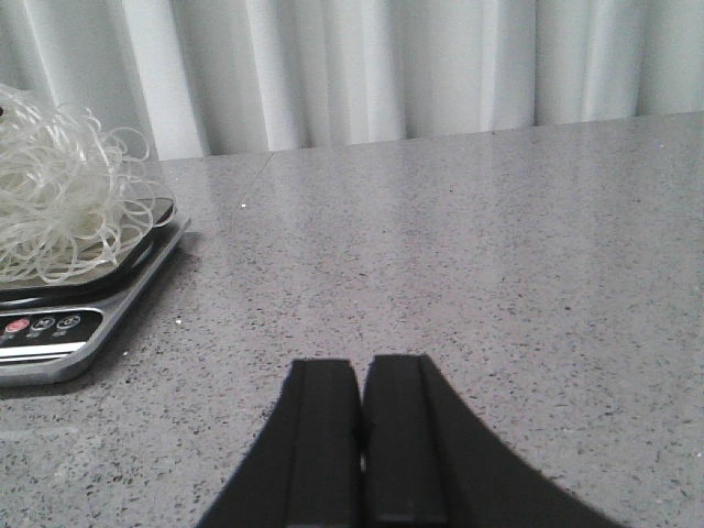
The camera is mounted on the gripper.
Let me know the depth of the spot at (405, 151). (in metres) around 0.637 m
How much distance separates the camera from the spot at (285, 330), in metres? around 0.309 m
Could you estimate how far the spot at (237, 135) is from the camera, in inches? around 28.1 in
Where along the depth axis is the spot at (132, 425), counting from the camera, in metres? around 0.250 m
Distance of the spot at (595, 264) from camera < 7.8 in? no
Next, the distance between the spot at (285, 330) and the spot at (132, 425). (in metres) around 0.093 m
